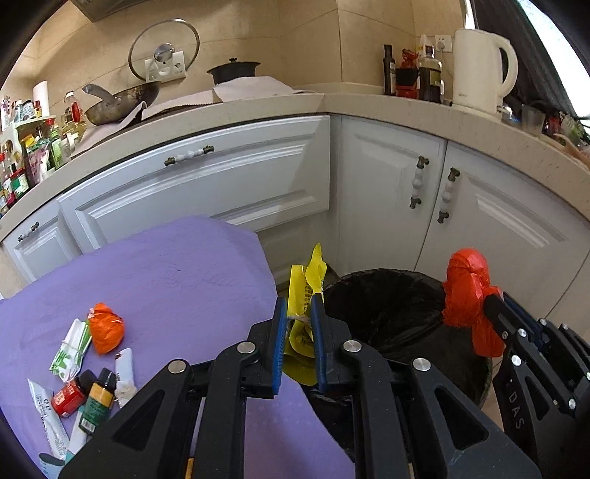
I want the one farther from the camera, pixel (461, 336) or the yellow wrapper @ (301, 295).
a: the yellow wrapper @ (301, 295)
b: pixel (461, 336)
b: pixel (461, 336)

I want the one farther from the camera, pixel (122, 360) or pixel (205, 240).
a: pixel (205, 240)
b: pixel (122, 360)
a: pixel (205, 240)

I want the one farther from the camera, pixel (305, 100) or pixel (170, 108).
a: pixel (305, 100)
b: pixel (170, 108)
a: pixel (305, 100)

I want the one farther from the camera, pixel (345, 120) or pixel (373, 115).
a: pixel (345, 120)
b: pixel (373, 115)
a: pixel (345, 120)

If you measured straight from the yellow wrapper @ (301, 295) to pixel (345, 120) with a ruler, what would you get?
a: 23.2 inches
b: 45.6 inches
a: 23.2 inches

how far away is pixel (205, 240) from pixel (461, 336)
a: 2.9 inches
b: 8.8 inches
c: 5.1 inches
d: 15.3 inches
d: 15.3 inches

